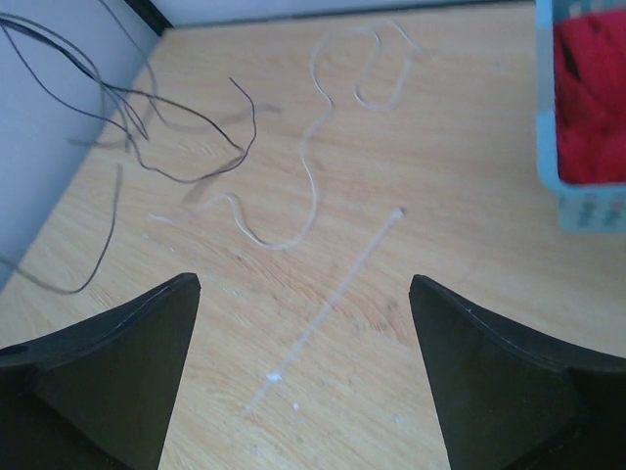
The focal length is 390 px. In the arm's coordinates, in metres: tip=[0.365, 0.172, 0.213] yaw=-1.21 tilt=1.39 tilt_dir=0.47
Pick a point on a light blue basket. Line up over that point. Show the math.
Light blue basket: pixel (594, 208)
Where the gripper would land: (433, 362)
Gap right in the picture ≈ 0.127 m
Gap up in the picture ≈ 0.077 m
Picture right, in the arm's axes = (cos(yaw), sin(yaw)) = (cos(-1.21), sin(-1.21)) = (0.353, -0.936)
Picture up, in the arm's axes = (-sin(yaw), cos(yaw)) = (0.936, 0.353)
Move = gap right · picture right + gap up · picture up = 0.127 · (0.353, -0.936) + 0.077 · (0.936, 0.353) = (0.117, -0.092) m
Target = tip + move = (0.365, 0.172) + (0.117, -0.092) = (0.482, 0.080) m
Distance to move = √(0.117² + (-0.092)²) = 0.149 m
Lined up already (within 0.02 m)? 0.149 ≥ 0.02, so no
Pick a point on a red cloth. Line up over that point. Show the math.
Red cloth: pixel (590, 43)
Where the gripper would land: (433, 362)
Gap right in the picture ≈ 0.162 m
Gap up in the picture ≈ 0.207 m
Picture right, in the arm's axes = (cos(yaw), sin(yaw)) = (cos(-1.21), sin(-1.21)) = (0.353, -0.936)
Picture up, in the arm's axes = (-sin(yaw), cos(yaw)) = (0.936, 0.353)
Move = gap right · picture right + gap up · picture up = 0.162 · (0.353, -0.936) + 0.207 · (0.936, 0.353) = (0.251, -0.079) m
Target = tip + move = (0.365, 0.172) + (0.251, -0.079) = (0.616, 0.093) m
Distance to move = √(0.251² + (-0.079)²) = 0.263 m
Lined up already (within 0.02 m)? 0.263 ≥ 0.02, so no
